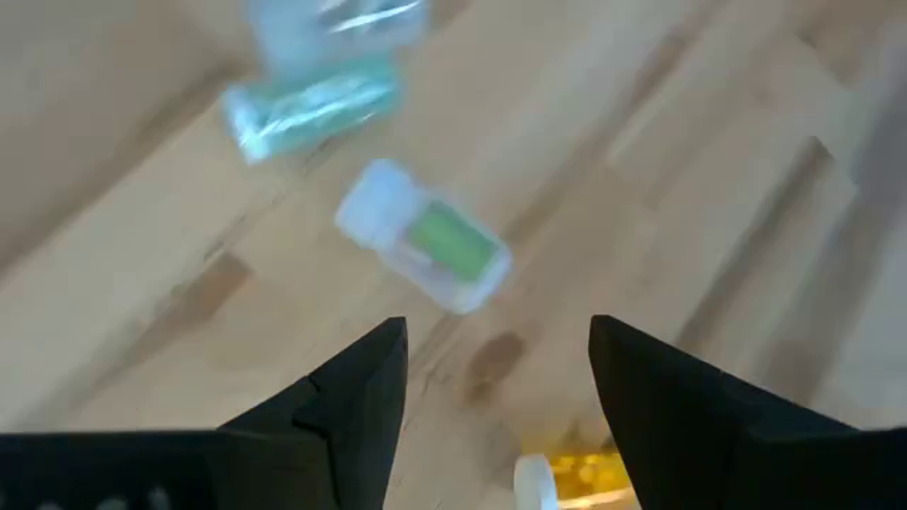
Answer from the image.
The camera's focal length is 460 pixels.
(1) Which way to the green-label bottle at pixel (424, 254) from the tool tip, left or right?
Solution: left
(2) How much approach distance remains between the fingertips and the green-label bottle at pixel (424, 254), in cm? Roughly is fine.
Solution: 6
